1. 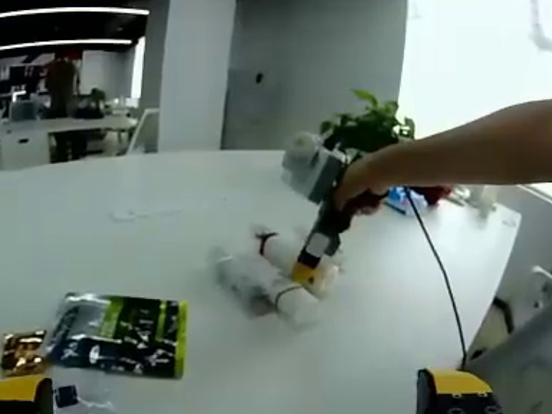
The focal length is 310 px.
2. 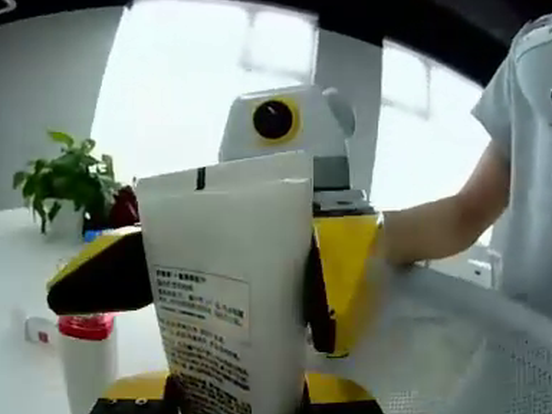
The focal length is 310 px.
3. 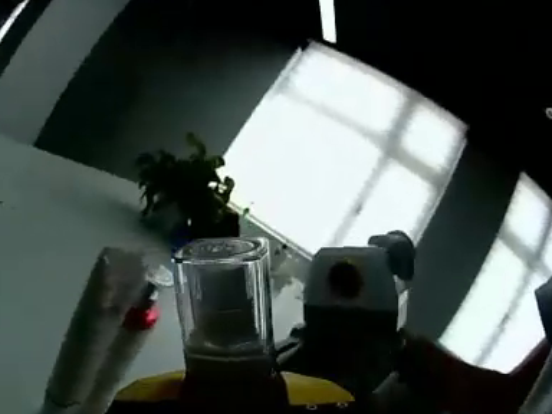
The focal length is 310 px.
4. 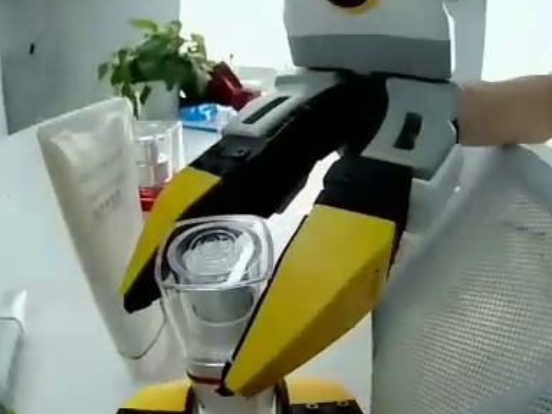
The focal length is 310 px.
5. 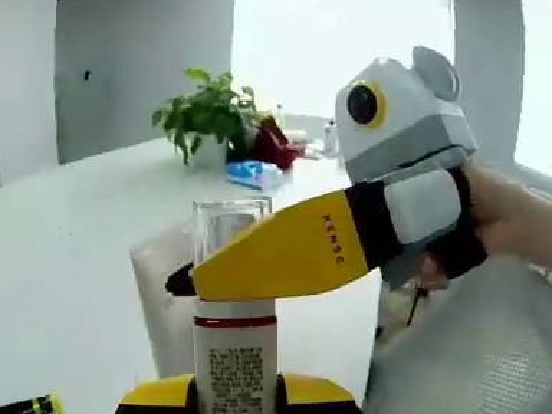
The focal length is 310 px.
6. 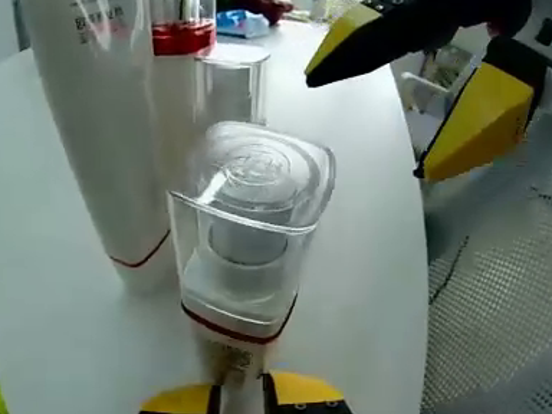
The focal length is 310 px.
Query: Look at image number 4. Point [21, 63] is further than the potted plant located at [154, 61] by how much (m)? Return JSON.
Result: {"value_m": 1.32}
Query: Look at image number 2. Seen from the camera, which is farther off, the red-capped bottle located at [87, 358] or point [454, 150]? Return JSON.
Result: {"value": "point [454, 150]"}
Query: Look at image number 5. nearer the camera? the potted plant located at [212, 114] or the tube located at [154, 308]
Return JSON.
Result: {"value": "tube"}
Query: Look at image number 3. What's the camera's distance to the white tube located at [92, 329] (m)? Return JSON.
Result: {"value_m": 0.16}
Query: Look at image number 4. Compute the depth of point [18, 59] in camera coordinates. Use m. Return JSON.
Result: {"value_m": 2.06}
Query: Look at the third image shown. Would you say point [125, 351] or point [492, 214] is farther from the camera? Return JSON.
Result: {"value": "point [492, 214]"}
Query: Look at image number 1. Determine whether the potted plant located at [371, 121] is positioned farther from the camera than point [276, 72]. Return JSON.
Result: {"value": false}
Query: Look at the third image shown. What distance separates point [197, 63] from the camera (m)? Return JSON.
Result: {"value_m": 2.77}
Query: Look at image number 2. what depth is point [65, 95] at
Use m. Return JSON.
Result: {"value_m": 2.04}
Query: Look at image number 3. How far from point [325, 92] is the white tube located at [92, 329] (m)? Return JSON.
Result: {"value_m": 2.79}
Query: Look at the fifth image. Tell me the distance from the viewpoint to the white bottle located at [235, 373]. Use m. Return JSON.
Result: {"value_m": 0.09}
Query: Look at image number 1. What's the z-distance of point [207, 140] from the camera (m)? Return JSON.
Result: {"value_m": 3.10}
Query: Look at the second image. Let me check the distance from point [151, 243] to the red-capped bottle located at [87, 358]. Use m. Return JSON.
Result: {"value_m": 0.15}
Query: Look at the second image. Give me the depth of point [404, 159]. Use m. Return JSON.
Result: {"value_m": 2.69}
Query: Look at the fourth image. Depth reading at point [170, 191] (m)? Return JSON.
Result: {"value_m": 0.10}
